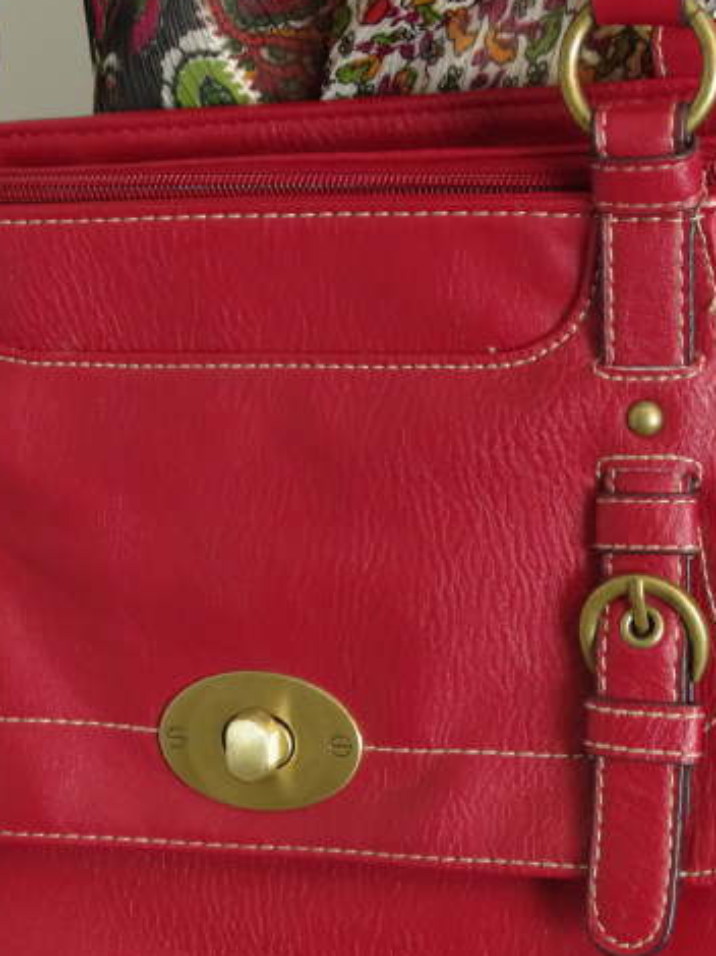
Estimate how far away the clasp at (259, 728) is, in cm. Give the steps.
Opposite edges: (159, 739), (360, 739)
Physical size ≈ 5.1 cm
Apparent size = 360 - 159 = 201 px
Focal length ≈ 2900 px
Distance from the camera = focal length × physical size / apparent size = 2900 × 5.1 / 201 = 73.6 cm
